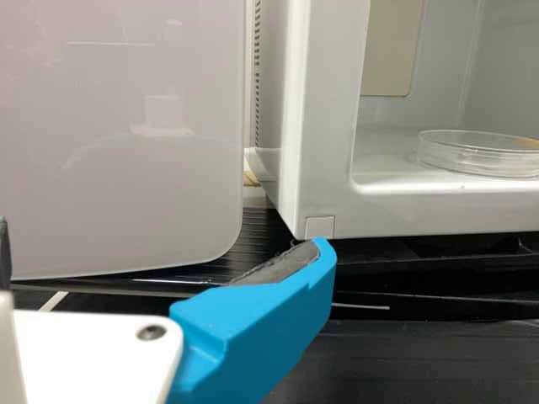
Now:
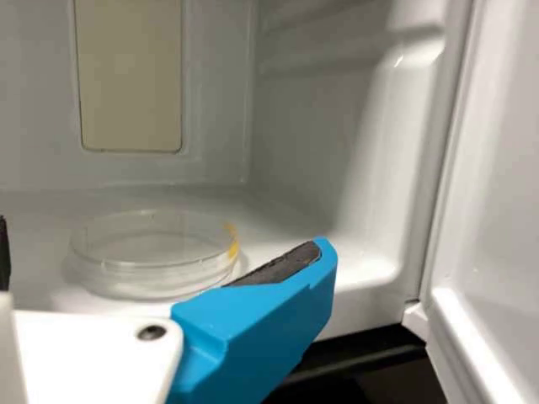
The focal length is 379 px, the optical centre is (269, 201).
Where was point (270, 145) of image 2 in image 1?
[502, 88]
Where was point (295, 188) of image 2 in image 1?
[537, 123]
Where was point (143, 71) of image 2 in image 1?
[390, 28]
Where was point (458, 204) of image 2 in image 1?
out of view
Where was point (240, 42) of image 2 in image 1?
out of view
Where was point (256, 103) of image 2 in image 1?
[483, 52]
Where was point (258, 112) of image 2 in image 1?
[487, 60]
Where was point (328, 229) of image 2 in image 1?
out of view
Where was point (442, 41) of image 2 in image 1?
out of view
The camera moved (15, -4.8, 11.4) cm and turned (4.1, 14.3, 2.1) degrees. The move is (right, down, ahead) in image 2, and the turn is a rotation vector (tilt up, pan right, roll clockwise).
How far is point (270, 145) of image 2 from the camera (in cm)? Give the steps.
Match in image 1: (502, 88)
Lens distortion: small
With the camera's turn undone = (502, 88) rotated by (-4.1, -14.3, -2.1) degrees = (381, 122)
Parallax in x = 381 - 270 = 111 px
Pixels from centre = 381 - 269 = 112 px
Depth = (focal length × move right - pixels from centre × move ahead) / parallax = (379 × 15 - 112 × 11.4) / 111 = (5685 - 1276.8) / 111 = 4408.2 / 111 = 39.7 cm
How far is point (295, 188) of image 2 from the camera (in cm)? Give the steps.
Match in image 1: (537, 123)
Lens distortion: small
With the camera's turn undone = (537, 123) rotated by (-4.1, -14.3, -2.1) degrees = (410, 152)
Parallax in x = 410 - 295 = 115 px
Pixels from centre = 410 - 269 = 141 px
Depth = (focal length × move right - pixels from centre × move ahead) / parallax = (379 × 15 - 141 × 11.4) / 115 = (5685 - 1607.4) / 115 = 4077.6 / 115 = 35.5 cm
